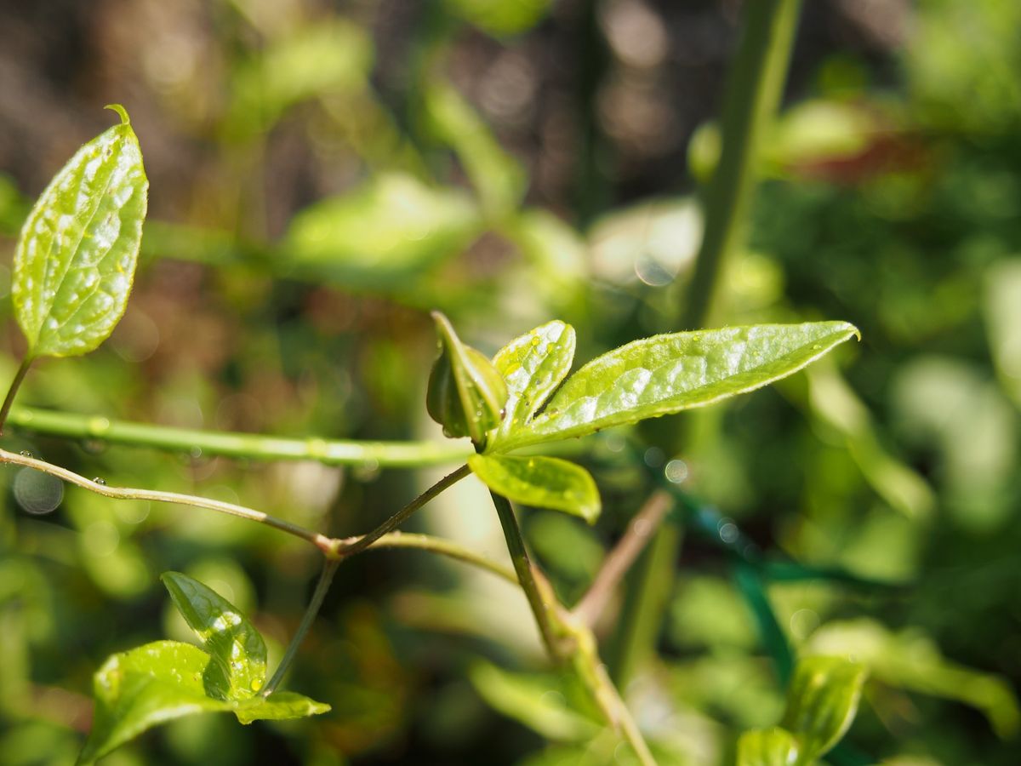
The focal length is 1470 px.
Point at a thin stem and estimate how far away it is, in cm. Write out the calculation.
Pixel: (526, 574)
Edges: (495, 492), (556, 658)
Size in the image = √((556 - 495)² + (658 - 492)²) = 177 px
Actual size ≈ 2.3 cm
Distance = focal length × actual size / size in the image = 1470 × 2.3 / 177 = 19.1 cm
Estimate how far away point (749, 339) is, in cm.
17.4
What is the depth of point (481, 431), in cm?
17.4
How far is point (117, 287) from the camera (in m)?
0.184
